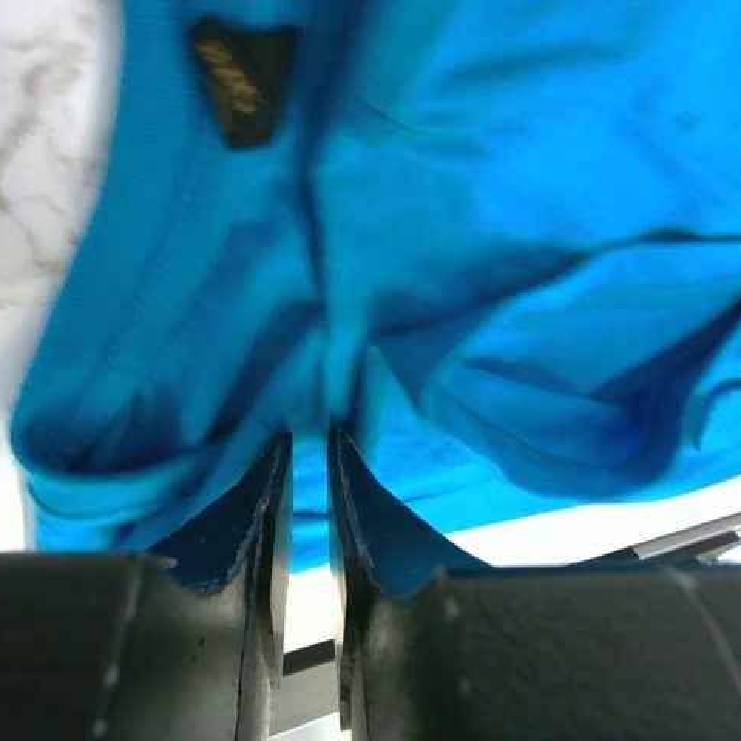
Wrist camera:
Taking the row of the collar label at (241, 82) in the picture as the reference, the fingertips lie below it.
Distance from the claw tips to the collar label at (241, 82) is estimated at 89 millimetres.
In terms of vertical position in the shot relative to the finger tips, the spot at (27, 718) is further down.
